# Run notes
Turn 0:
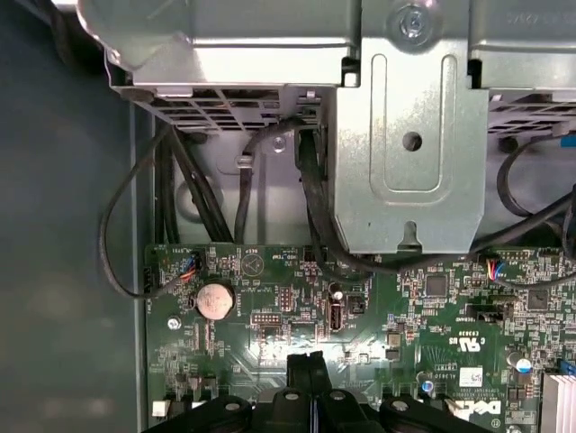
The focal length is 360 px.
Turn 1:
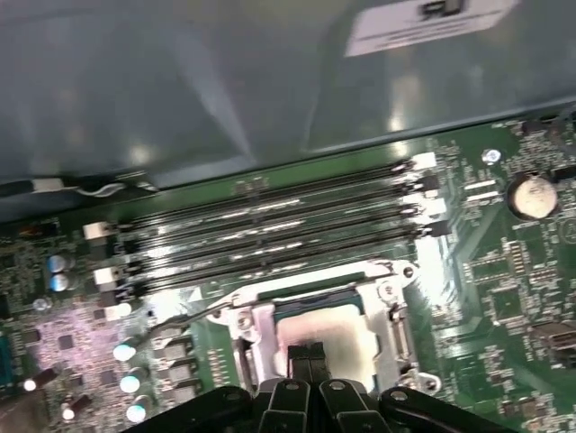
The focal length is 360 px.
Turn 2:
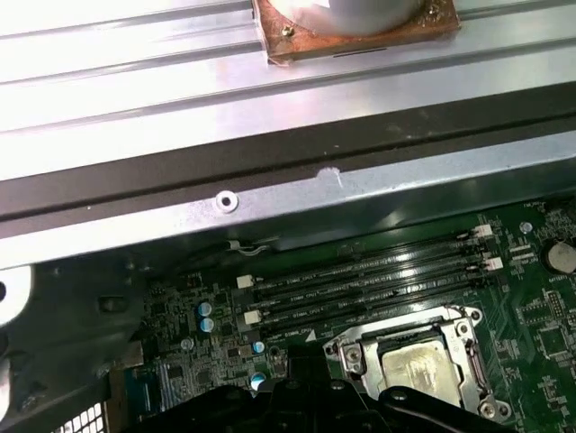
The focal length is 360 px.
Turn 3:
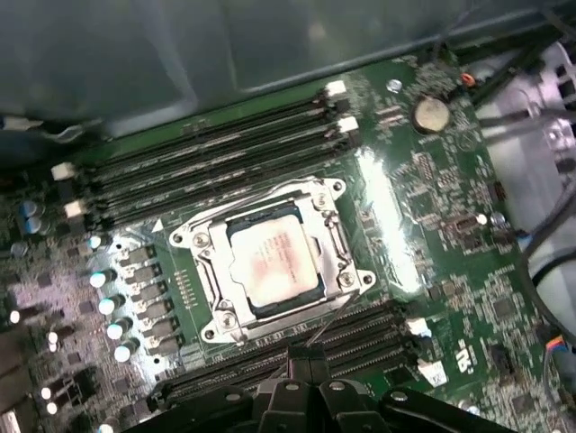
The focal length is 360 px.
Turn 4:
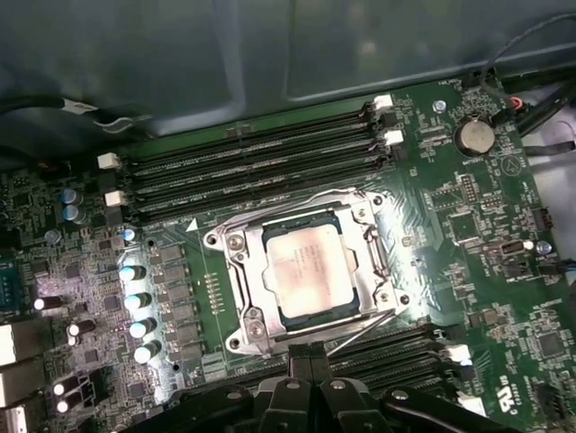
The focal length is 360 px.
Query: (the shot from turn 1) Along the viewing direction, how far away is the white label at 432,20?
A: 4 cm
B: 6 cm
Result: B: 6 cm
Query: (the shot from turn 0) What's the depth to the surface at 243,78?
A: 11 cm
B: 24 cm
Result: A: 11 cm
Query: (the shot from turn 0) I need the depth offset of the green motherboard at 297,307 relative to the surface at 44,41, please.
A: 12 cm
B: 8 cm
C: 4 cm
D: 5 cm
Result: B: 8 cm
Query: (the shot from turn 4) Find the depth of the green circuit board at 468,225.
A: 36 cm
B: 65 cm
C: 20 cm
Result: C: 20 cm
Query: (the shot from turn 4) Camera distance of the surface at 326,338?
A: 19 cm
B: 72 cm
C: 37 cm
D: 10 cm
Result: A: 19 cm
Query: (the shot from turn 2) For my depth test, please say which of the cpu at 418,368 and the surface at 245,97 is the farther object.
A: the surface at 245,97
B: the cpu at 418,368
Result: A: the surface at 245,97
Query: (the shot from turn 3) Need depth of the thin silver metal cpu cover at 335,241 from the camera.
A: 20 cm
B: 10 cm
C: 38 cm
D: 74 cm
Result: A: 20 cm
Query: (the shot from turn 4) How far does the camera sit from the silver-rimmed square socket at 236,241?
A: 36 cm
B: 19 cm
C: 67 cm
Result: B: 19 cm
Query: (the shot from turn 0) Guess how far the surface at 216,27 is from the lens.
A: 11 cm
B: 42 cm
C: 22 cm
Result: A: 11 cm
